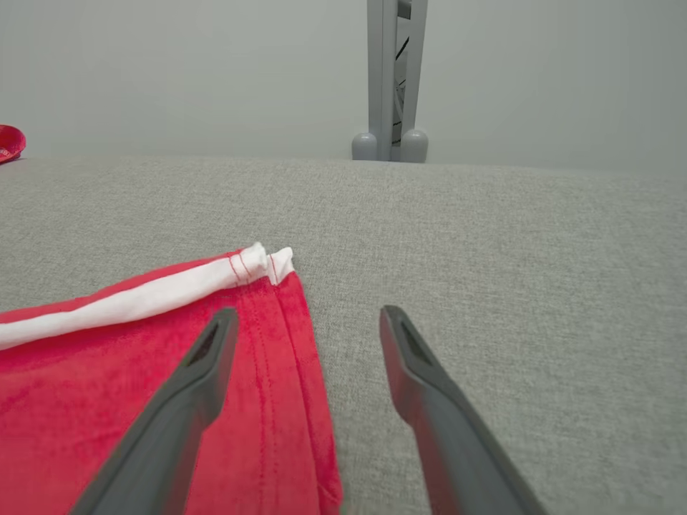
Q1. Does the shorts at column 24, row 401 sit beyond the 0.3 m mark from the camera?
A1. no

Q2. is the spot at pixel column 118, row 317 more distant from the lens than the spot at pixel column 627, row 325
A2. no

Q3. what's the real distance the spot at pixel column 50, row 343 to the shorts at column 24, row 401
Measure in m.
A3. 0.027

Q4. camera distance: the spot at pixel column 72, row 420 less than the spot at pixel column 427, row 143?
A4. yes

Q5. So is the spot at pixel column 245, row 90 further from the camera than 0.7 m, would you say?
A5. no

